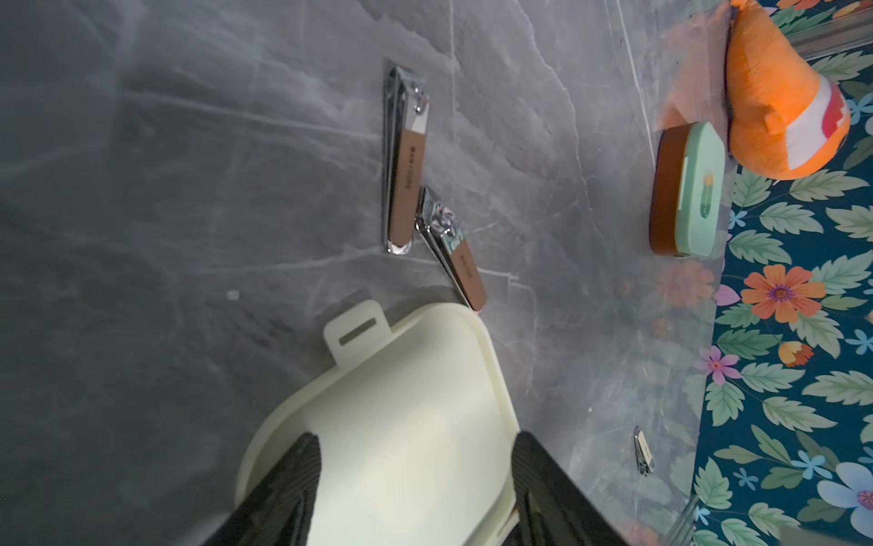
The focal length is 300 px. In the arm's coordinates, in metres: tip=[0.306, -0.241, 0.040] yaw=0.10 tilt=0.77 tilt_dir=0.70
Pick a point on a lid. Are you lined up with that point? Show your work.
Lid: pixel (401, 401)
Going straight down, the gripper lands at: (379, 414)
Error right in the image ≈ 0.009 m
Error up in the image ≈ 0.002 m
Image right, in the arm's axes = (cos(yaw), sin(yaw)) = (cos(0.10), sin(0.10)) = (0.995, 0.100)
Image up, in the arm's axes = (-sin(yaw), cos(yaw)) = (-0.100, 0.995)
Move = error right * image right + error up * image up = 0.009 * (0.995, 0.100) + 0.002 * (-0.100, 0.995) = (0.009, 0.003) m
New position = tip + move = (0.306, -0.241) + (0.009, 0.003) = (0.315, -0.238) m
Length of the move = sqrt(0.009^2 + 0.003^2) = 0.009 m
Lined up (within 0.02 m)? 0.009 < 0.02, so yes
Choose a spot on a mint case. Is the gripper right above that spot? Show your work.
Mint case: pixel (694, 189)
Going straight down, the gripper lands at: (379, 414)
Error right in the image ≈ 0.293 m
Error up in the image ≈ 0.107 m
Image right, in the arm's axes = (cos(yaw), sin(yaw)) = (cos(0.10), sin(0.10)) = (0.995, 0.100)
Image up, in the arm's axes = (-sin(yaw), cos(yaw)) = (-0.100, 0.995)
Move = error right * image right + error up * image up = 0.293 * (0.995, 0.100) + 0.107 * (-0.100, 0.995) = (0.281, 0.136) m
New position = tip + move = (0.306, -0.241) + (0.281, 0.136) = (0.587, -0.105) m
Length of the move = sqrt(0.281^2 + 0.136^2) = 0.312 m
Lined up (within 0.02 m)? 0.312 >= 0.02, so no
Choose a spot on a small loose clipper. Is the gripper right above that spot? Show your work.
Small loose clipper: pixel (644, 451)
Going straight down, the gripper lands at: (379, 414)
Error right in the image ≈ 0.316 m
Error up in the image ≈ -0.137 m
Image right, in the arm's axes = (cos(yaw), sin(yaw)) = (cos(0.10), sin(0.10)) = (0.995, 0.100)
Image up, in the arm's axes = (-sin(yaw), cos(yaw)) = (-0.100, 0.995)
Move = error right * image right + error up * image up = 0.316 * (0.995, 0.100) + (-0.137) * (-0.100, 0.995) = (0.328, -0.105) m
New position = tip + move = (0.306, -0.241) + (0.328, -0.105) = (0.634, -0.346) m
Length of the move = sqrt(0.328^2 + (-0.105)^2) = 0.344 m
Lined up (within 0.02 m)? 0.344 >= 0.02, so no
